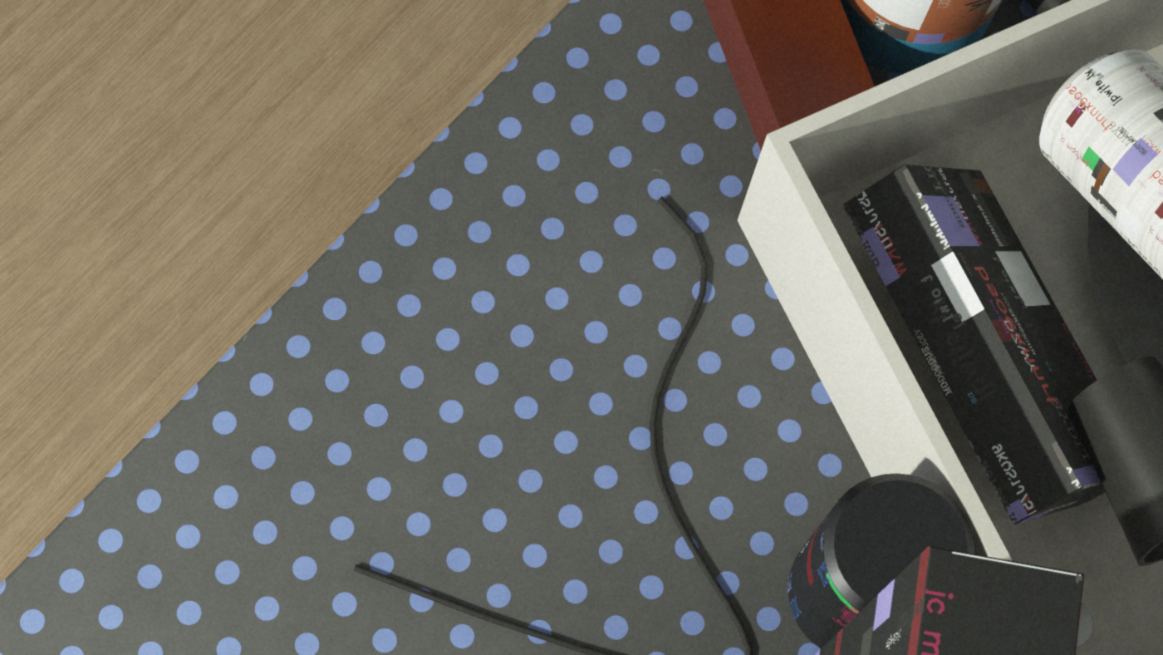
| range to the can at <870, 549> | 95.5 cm. |
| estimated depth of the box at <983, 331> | 101.2 cm. |
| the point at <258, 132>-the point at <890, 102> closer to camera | The point at <890, 102>. |
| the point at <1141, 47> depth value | 114.6 cm. |
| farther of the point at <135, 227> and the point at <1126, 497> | The point at <135, 227>. |
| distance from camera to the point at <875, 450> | 106.3 cm. |
